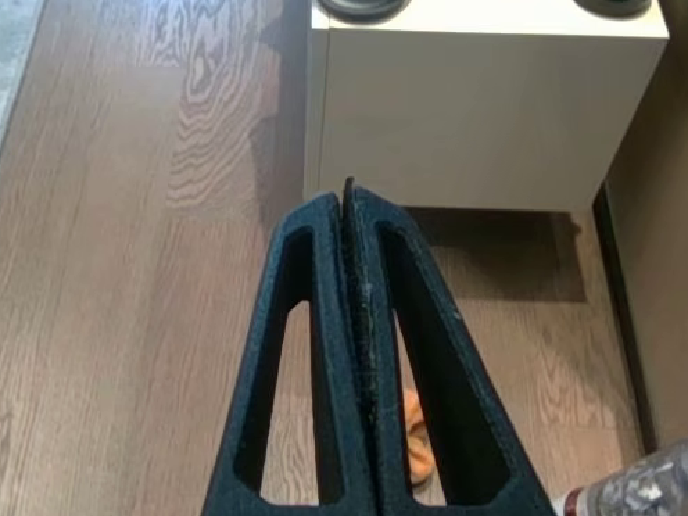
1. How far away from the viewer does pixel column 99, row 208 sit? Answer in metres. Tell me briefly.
1.30 meters from the camera.
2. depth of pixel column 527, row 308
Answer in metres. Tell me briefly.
Close to 1.27 meters.
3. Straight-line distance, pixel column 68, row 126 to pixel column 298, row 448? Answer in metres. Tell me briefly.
0.64 meters
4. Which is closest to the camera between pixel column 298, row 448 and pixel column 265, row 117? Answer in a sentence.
Pixel column 298, row 448 is closer to the camera.
